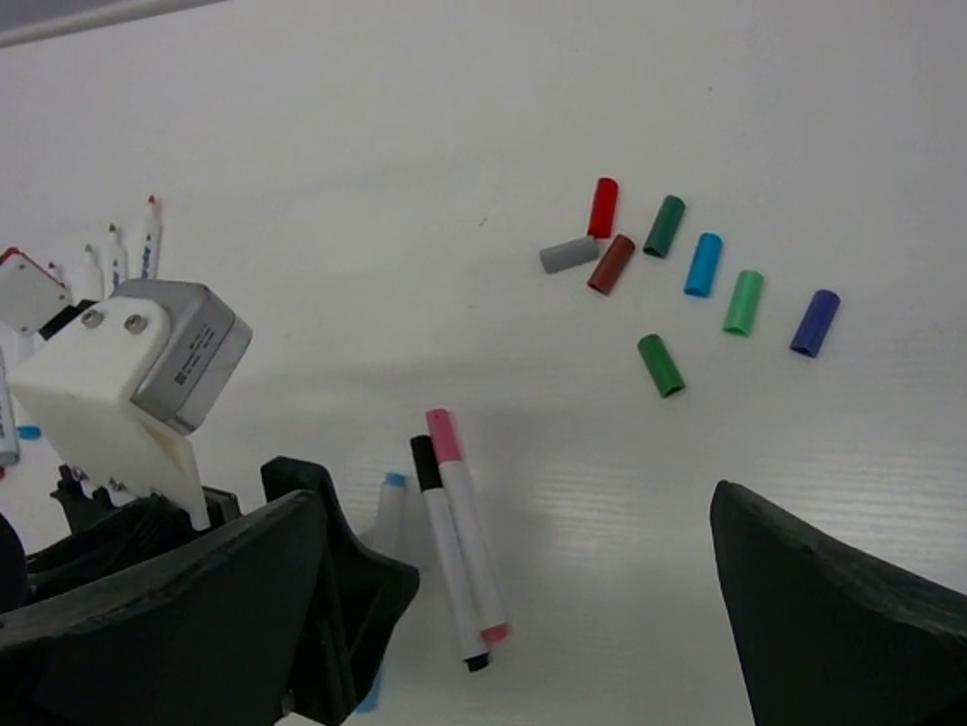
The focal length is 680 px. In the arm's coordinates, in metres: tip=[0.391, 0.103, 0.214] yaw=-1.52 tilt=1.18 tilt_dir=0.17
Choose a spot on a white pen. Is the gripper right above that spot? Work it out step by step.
White pen: pixel (153, 226)
Going straight down, the gripper lands at: (645, 560)
Gap right in the picture ≈ -0.318 m
Gap up in the picture ≈ 0.230 m
Picture right, in the arm's axes = (cos(yaw), sin(yaw)) = (cos(-1.52), sin(-1.52)) = (0.051, -0.999)
Picture up, in the arm's axes = (-sin(yaw), cos(yaw)) = (0.999, 0.051)
Move = gap right × picture right + gap up × picture up = -0.318 × (0.051, -0.999) + 0.230 × (0.999, 0.051) = (0.214, 0.329) m
Target = tip + move = (0.391, 0.103) + (0.214, 0.329) = (0.605, 0.432) m
Distance to move = √(0.214² + 0.329²) = 0.392 m
Lined up (within 0.02 m)? 0.392 ≥ 0.02, so no
